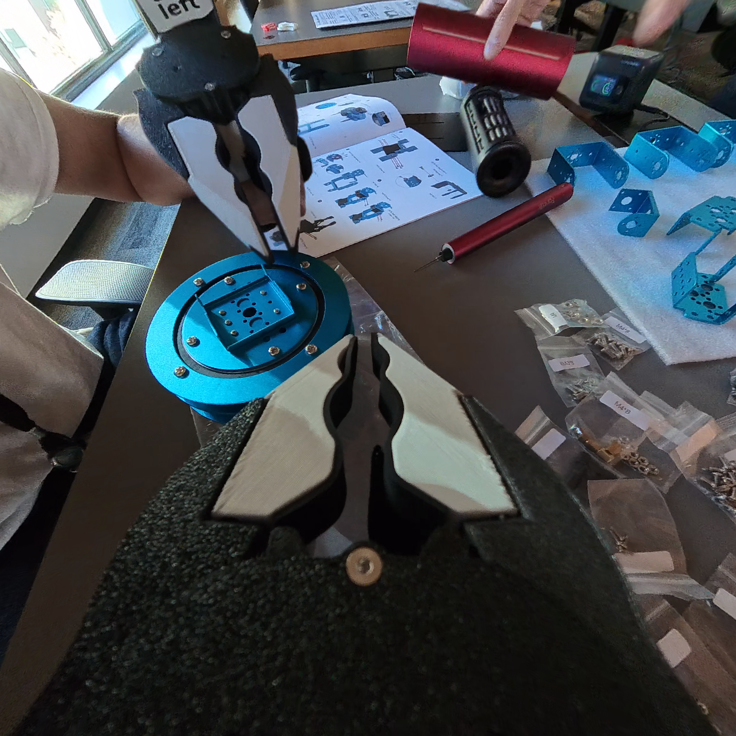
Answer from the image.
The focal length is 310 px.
Which sits further from the lens, the black cylinder @ [494, 147] or the open booklet @ [378, 175]? Format: JSON
Answer:
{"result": "open booklet"}
What's the distance between the red tube @ [455, 50] and the open booklet @ [378, 175], in inches? A rough figure will do. Format: JSON
Answer:
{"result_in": 6}
Depth to the red tube @ [455, 50], please. (in inches) A rough figure will do. Format: JSON
Answer:
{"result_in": 13}
I need to know if the bracket @ [248, 315] is closer than 4 inches to the camera. Format: JSON
Answer:
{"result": false}
